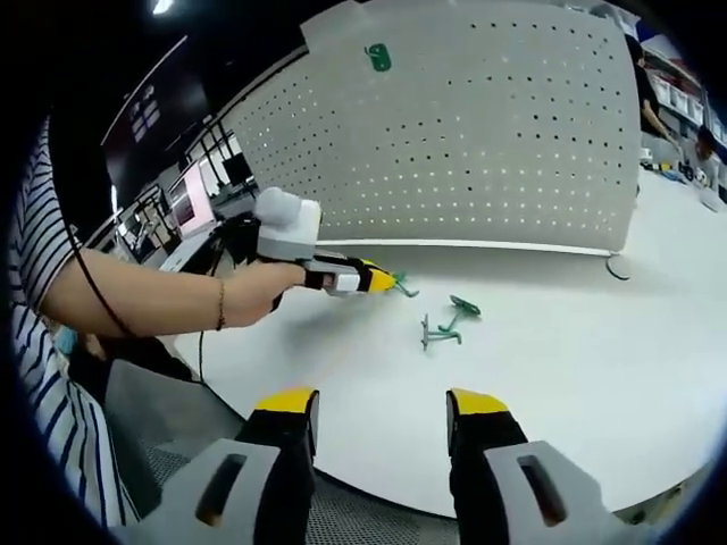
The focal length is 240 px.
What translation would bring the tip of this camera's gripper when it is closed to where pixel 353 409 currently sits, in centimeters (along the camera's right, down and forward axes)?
(-3.7, 8.2, 9.9)

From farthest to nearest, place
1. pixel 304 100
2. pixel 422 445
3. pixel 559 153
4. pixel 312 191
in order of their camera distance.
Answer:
pixel 312 191 → pixel 304 100 → pixel 559 153 → pixel 422 445

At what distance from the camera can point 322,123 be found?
0.32 meters

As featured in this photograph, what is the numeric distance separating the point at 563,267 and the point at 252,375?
0.48 metres

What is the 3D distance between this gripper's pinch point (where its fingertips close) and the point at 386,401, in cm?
12.0

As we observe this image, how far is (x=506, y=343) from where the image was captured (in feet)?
0.76

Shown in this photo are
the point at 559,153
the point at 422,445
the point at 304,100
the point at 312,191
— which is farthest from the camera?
the point at 312,191

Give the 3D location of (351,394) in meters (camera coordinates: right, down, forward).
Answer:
(-0.029, 0.126, 0.241)

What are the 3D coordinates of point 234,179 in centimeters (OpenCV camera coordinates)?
(-167.6, -116.3, 227.7)

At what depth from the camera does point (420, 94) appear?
0.24 meters

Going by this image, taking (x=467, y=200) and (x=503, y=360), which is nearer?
(x=503, y=360)

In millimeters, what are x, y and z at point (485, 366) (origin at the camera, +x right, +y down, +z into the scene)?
(111, 90, 220)

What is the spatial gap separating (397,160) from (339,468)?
39.6 centimetres

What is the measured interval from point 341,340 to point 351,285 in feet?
0.25

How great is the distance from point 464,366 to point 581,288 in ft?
0.66

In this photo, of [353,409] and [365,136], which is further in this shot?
[365,136]

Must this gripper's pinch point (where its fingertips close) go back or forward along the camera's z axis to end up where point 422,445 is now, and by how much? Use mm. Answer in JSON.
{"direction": "forward", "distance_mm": 51}

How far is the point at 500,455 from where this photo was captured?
48mm

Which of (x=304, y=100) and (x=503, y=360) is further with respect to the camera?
(x=304, y=100)

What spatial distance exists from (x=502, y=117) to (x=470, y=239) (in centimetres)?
20.1

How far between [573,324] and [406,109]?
34.4 cm

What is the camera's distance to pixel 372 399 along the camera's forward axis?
0.758ft

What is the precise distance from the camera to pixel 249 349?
341mm

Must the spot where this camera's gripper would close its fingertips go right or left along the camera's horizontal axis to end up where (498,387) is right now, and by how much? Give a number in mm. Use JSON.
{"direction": "right", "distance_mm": 107}

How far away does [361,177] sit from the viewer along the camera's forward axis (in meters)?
0.37

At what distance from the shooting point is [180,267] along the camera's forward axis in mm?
516

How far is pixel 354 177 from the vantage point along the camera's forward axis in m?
0.38
